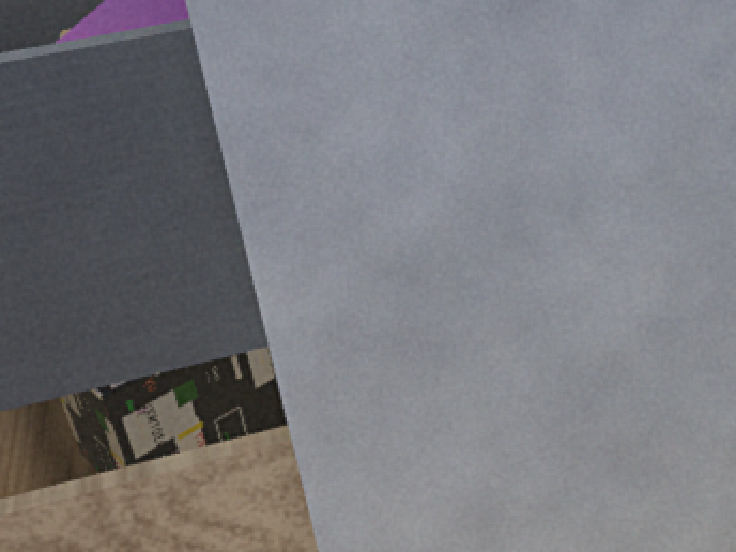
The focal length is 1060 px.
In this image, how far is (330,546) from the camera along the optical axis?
0.38 m

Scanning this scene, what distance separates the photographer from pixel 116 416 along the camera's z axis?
470 millimetres

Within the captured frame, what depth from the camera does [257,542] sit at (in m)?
0.40

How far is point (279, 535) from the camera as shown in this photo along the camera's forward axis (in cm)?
39.7

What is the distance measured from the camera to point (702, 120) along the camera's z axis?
0.31m

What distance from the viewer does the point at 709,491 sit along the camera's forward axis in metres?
0.40
